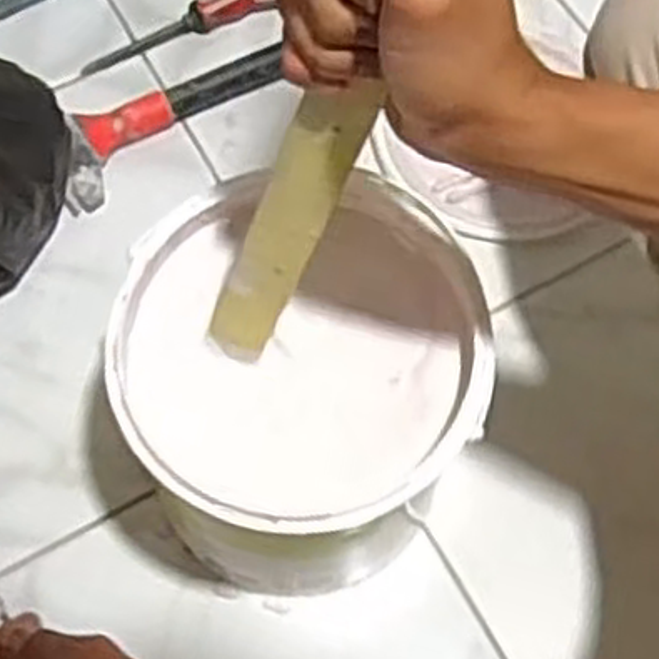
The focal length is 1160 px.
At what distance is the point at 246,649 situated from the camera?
0.692 m

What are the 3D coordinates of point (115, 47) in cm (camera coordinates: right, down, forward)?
(-16.3, -21.4, 85.7)

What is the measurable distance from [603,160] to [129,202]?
458 millimetres

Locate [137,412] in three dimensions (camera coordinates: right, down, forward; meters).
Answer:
(-0.091, 0.039, 0.558)

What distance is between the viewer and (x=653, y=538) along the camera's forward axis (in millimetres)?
716

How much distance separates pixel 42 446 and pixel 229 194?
0.228 metres

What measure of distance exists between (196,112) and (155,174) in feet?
0.186

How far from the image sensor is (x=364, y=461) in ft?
1.847

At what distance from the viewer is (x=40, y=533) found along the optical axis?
70.9 cm

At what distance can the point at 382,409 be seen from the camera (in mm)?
580

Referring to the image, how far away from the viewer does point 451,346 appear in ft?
1.940

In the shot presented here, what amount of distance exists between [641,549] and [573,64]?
0.345 metres

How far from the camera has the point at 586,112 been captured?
15.59 inches

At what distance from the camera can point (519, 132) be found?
401mm

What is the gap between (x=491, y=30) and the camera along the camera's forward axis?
0.381 m

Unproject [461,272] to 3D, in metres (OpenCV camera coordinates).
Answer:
(0.065, -0.029, 0.578)
